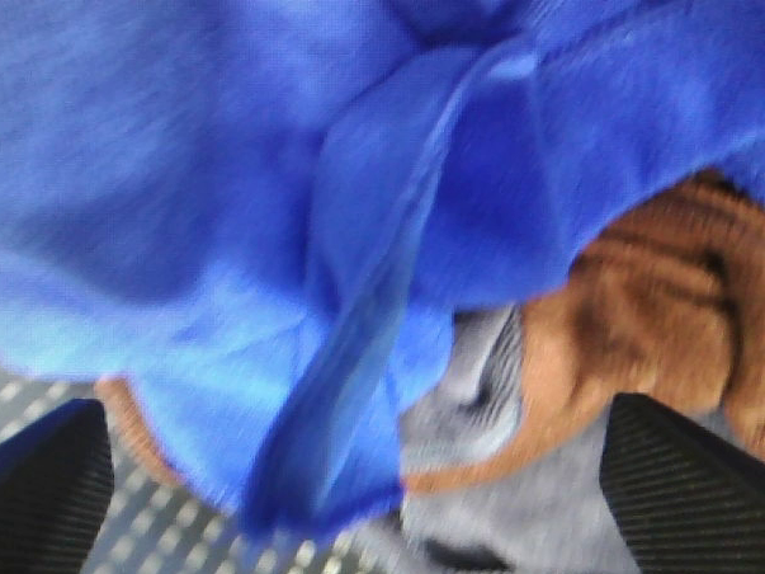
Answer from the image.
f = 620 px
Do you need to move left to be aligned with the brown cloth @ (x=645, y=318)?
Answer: No
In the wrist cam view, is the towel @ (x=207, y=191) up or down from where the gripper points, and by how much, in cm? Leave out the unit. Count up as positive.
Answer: 4.1
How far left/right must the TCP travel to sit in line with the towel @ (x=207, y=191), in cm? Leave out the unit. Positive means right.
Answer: -3.2
